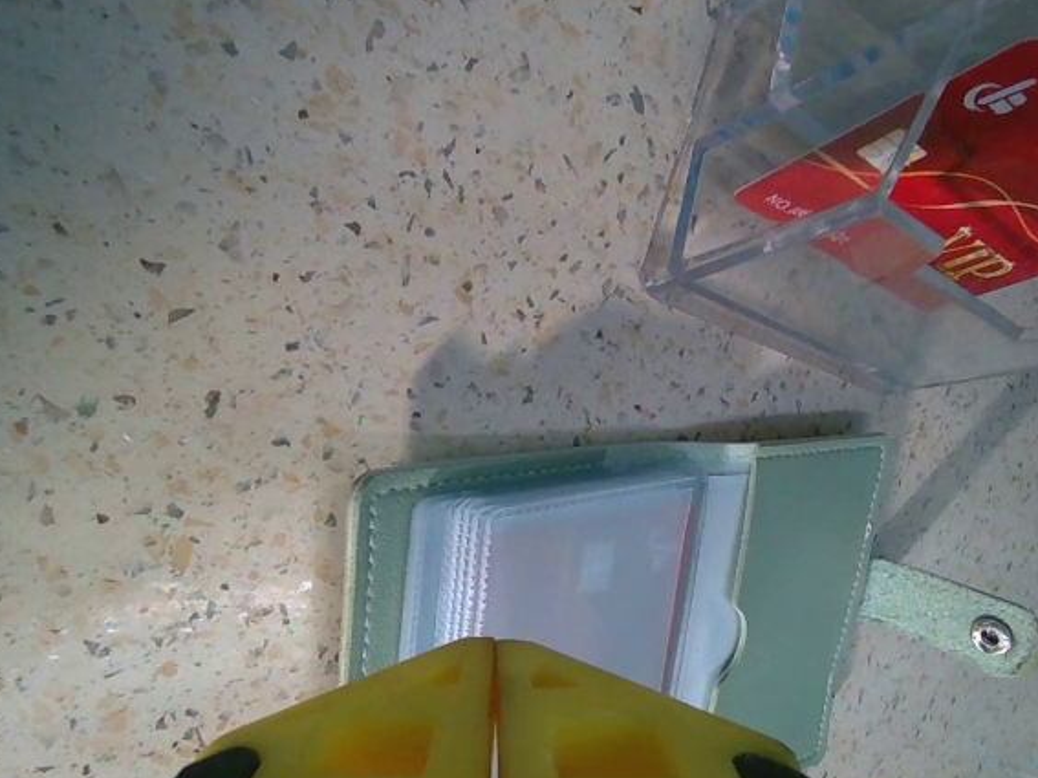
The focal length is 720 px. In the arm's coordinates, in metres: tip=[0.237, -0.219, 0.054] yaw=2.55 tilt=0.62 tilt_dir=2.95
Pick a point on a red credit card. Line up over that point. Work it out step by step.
Red credit card: at (952, 152)
Where the gripper would land: (387, 578)
Error right in the image ~ 0.103 m
Error up in the image ~ 0.072 m
Image right, in the arm's axes = (cos(yaw), sin(yaw)) = (cos(2.55), sin(2.55)) = (-0.830, 0.558)
Image up, in the arm's axes = (-sin(yaw), cos(yaw)) = (-0.558, -0.830)
Move = error right * image right + error up * image up = 0.103 * (-0.830, 0.558) + 0.072 * (-0.558, -0.830) = (-0.126, -0.002) m
New position = tip + move = (0.237, -0.219) + (-0.126, -0.002) = (0.111, -0.221) m
Length of the move = sqrt((-0.126)**2 + (-0.002)**2) = 0.126 m
Lined up before the move (within 0.02 m)? 0.126 >= 0.02, so no
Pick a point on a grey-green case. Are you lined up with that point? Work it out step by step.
Grey-green case: at (815, 564)
Where the gripper would land: (387, 578)
Error right in the image ~ 0.125 m
Error up in the image ~ -0.030 m
Image right, in the arm's axes = (cos(yaw), sin(yaw)) = (cos(2.55), sin(2.55)) = (-0.830, 0.558)
Image up, in the arm's axes = (-sin(yaw), cos(yaw)) = (-0.558, -0.830)
Move = error right * image right + error up * image up = 0.125 * (-0.830, 0.558) + (-0.030) * (-0.558, -0.830) = (-0.087, 0.095) m
New position = tip + move = (0.237, -0.219) + (-0.087, 0.095) = (0.150, -0.124) m
Length of the move = sqrt((-0.087)**2 + 0.095**2) = 0.129 m
Lined up (within 0.02 m)? 0.129 >= 0.02, so no
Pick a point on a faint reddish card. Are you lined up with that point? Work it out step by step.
Faint reddish card: at (605, 584)
Where the gripper would land: (387, 578)
Error right in the image ~ 0.045 m
Error up in the image ~ -0.012 m
Image right, in the arm's axes = (cos(yaw), sin(yaw)) = (cos(2.55), sin(2.55)) = (-0.830, 0.558)
Image up, in the arm's axes = (-sin(yaw), cos(yaw)) = (-0.558, -0.830)
Move = error right * image right + error up * image up = 0.045 * (-0.830, 0.558) + (-0.012) * (-0.558, -0.830) = (-0.031, 0.035) m
New position = tip + move = (0.237, -0.219) + (-0.031, 0.035) = (0.206, -0.184) m
Length of the move = sqrt((-0.031)**2 + 0.035**2) = 0.047 m
Lined up (within 0.02 m)? 0.047 >= 0.02, so no
